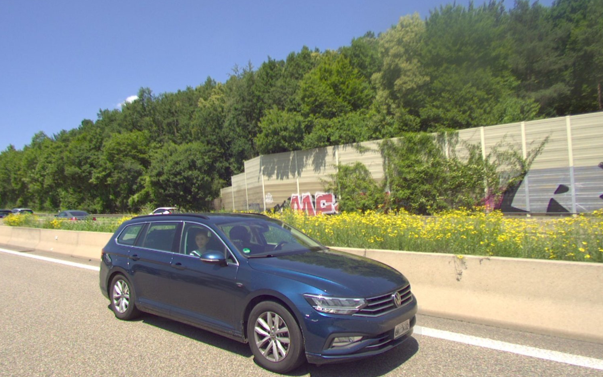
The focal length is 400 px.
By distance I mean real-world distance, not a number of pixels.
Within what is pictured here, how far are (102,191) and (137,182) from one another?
849 centimetres

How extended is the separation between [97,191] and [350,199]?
49.8 meters

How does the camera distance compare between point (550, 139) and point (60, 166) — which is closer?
point (550, 139)

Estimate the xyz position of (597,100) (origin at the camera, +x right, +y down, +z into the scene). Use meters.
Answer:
(26.94, -7.78, 39.01)

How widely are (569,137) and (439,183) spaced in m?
6.81

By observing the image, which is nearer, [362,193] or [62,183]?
[362,193]

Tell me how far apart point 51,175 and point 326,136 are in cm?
5665

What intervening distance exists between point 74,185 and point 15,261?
59.9m

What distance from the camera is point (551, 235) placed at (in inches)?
234

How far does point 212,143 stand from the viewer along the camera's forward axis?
207 feet

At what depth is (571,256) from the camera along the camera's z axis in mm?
5586

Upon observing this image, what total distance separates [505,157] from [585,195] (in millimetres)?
4089

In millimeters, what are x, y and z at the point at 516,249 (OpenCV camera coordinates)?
(2867, 798, 5557)

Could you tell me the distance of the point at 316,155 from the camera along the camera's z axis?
104ft

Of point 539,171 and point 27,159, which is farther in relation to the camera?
point 27,159

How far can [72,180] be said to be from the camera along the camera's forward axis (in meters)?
64.6

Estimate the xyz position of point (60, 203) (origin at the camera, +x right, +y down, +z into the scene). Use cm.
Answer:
(-4574, 269, 7237)

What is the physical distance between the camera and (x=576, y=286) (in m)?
4.69

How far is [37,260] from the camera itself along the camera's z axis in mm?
12189

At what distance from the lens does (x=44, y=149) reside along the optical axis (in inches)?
2885

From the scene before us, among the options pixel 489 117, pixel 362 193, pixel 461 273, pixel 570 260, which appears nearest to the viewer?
pixel 570 260

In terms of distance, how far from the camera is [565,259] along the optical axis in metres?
5.57

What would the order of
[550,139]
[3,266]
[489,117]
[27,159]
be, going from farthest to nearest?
[27,159] → [489,117] → [550,139] → [3,266]
